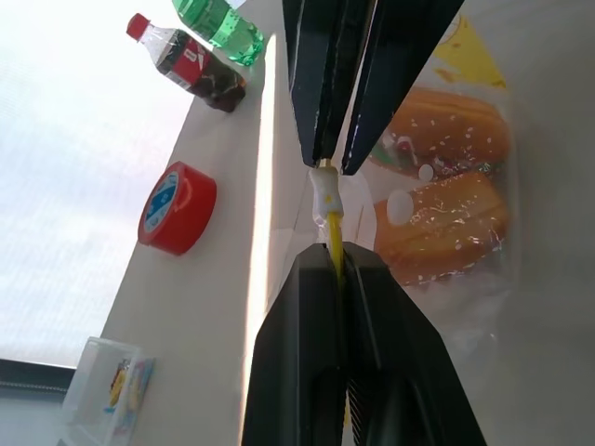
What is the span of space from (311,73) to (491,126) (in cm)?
13.5

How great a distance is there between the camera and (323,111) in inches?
3.31

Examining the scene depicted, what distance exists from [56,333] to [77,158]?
1.185 ft

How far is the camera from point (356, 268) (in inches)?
2.99

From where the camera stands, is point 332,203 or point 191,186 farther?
point 191,186

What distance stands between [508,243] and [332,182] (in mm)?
125

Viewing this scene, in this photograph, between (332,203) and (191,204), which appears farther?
(191,204)

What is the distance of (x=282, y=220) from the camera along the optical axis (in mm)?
340

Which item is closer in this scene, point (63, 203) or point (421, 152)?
point (421, 152)

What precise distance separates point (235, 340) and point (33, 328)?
0.623 meters

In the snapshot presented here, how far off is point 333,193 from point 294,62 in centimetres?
3.0

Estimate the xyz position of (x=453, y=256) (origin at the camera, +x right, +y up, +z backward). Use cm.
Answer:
(7.2, -1.5, -17.2)

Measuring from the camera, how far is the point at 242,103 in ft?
1.789

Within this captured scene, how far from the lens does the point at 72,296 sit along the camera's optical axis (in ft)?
2.501

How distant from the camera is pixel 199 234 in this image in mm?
465

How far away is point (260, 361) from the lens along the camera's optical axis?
0.207 feet

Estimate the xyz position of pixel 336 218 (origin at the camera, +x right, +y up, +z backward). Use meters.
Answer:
(0.009, 0.001, -0.086)

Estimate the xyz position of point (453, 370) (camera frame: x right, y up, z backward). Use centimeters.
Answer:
(2.6, -2.4, -6.1)

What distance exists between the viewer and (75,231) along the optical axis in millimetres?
765

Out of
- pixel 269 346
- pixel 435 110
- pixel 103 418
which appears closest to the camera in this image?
pixel 269 346

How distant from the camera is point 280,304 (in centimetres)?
7.1

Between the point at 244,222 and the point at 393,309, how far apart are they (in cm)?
34.0

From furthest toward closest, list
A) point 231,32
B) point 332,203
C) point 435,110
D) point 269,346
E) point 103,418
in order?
point 231,32 > point 103,418 > point 435,110 > point 332,203 > point 269,346
